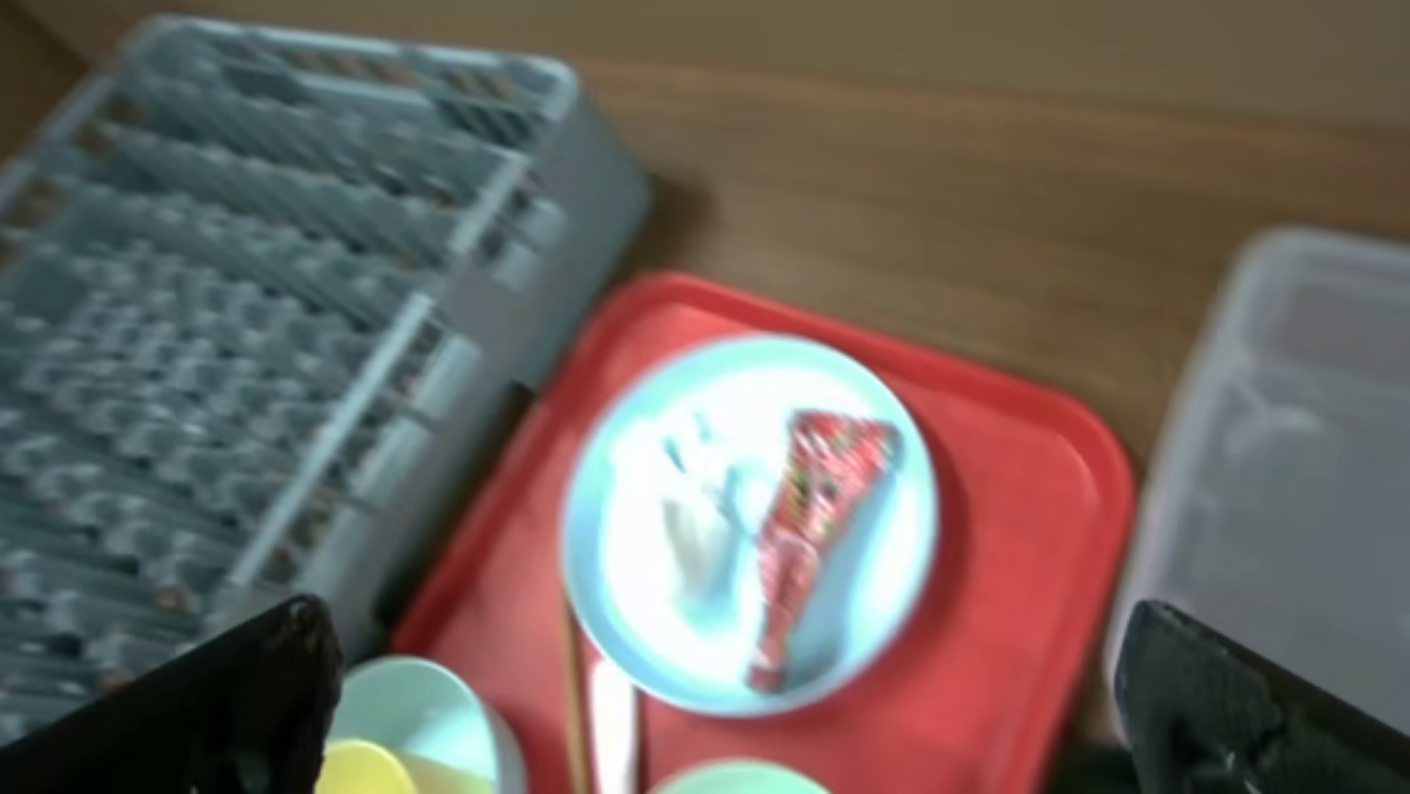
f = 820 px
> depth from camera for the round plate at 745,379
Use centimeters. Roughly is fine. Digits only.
43
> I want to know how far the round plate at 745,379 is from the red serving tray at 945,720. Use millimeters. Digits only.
186
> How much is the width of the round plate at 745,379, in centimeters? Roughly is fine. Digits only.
18
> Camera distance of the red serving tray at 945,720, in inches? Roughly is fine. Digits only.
13
